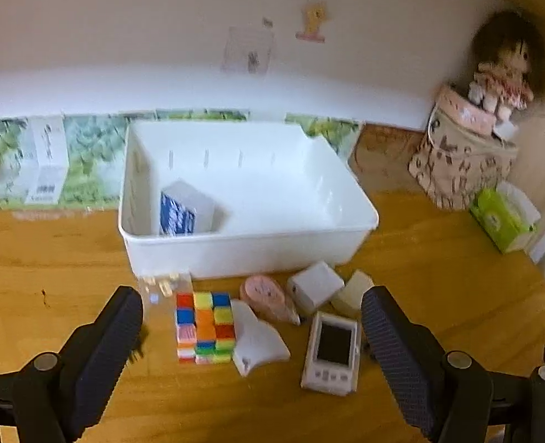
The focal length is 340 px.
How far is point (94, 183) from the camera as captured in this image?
19.15 inches

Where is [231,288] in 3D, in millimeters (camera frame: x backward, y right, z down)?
(-409, -49, 82)

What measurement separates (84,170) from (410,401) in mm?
563

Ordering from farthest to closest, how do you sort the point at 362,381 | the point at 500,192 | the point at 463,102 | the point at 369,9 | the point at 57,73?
the point at 500,192
the point at 463,102
the point at 369,9
the point at 57,73
the point at 362,381

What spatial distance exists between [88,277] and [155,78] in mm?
297

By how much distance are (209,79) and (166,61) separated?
72 millimetres

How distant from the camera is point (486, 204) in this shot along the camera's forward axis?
0.61m

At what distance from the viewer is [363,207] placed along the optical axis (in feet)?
1.49

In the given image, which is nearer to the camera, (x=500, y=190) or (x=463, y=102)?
(x=463, y=102)

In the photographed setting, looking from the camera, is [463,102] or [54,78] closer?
[54,78]

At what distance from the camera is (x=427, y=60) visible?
1.797 ft

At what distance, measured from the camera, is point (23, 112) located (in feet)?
1.34

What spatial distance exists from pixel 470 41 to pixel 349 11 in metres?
0.30

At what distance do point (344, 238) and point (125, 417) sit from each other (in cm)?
32.2

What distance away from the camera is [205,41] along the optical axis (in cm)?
43.5

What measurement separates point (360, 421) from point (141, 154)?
48.5cm

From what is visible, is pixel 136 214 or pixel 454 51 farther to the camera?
pixel 454 51

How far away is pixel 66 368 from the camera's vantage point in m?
0.07

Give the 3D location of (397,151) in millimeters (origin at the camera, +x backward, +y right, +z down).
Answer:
(-688, 270, -146)

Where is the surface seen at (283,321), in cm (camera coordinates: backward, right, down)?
(-38.2, 1.4, 11.5)

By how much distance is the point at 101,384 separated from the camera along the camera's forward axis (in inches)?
2.94

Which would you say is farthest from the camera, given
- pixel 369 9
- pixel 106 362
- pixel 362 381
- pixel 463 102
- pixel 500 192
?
pixel 500 192

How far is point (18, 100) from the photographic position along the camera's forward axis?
0.39 m
